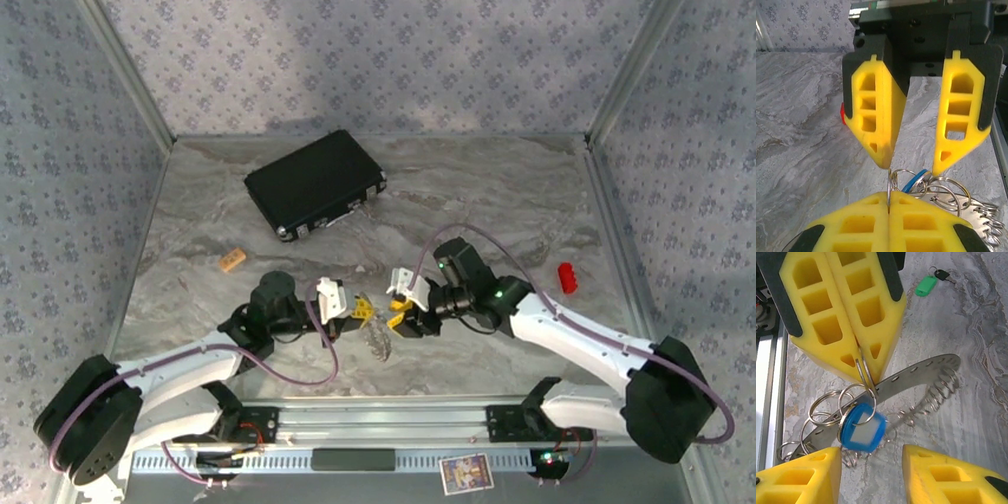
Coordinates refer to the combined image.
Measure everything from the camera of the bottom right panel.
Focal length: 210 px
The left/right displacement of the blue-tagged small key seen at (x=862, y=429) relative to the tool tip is 0.4 cm left.
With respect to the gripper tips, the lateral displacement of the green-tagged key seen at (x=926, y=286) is 9.1 cm right.
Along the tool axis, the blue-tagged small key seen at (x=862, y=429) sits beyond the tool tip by 1.5 cm.
